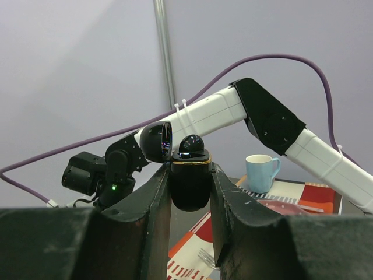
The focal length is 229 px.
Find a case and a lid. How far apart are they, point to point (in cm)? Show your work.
Case: at (189, 187), depth ~ 12.3 cm
Lid: at (158, 142), depth ~ 11.8 cm
Offset across the image ~ 2.9 cm
Depth offset = 12.3 - 11.8 = 0.5 cm
Distance = sqrt(offset across the image**2 + depth offset**2) = sqrt(2.9**2 + 0.5**2) = 2.9 cm
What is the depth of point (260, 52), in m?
0.77
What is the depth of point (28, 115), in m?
0.61
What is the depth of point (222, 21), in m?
0.83
